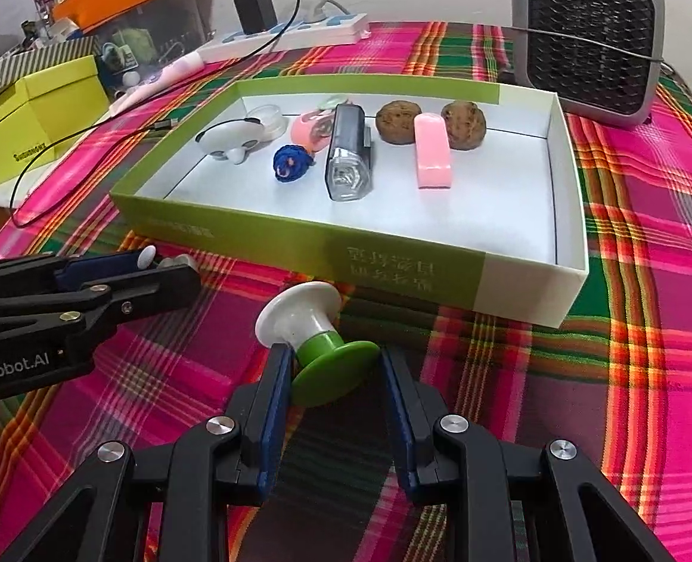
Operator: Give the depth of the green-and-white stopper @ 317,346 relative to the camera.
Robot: The z-distance from the camera to the green-and-white stopper @ 317,346 is 11.3 cm.
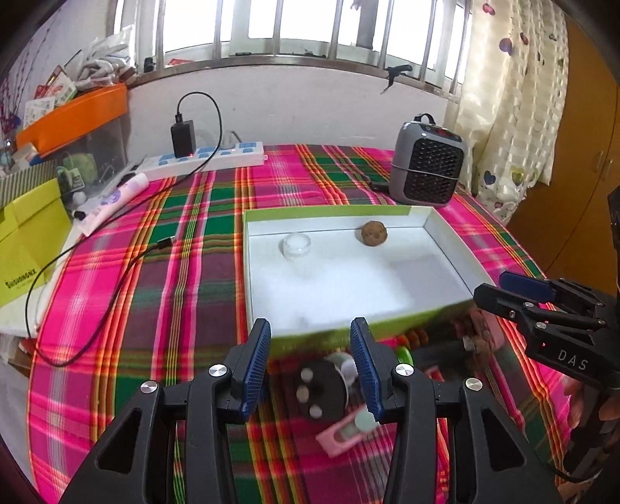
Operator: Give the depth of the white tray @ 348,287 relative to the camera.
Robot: The z-distance from the camera to the white tray @ 348,287 is 22.3 cm.
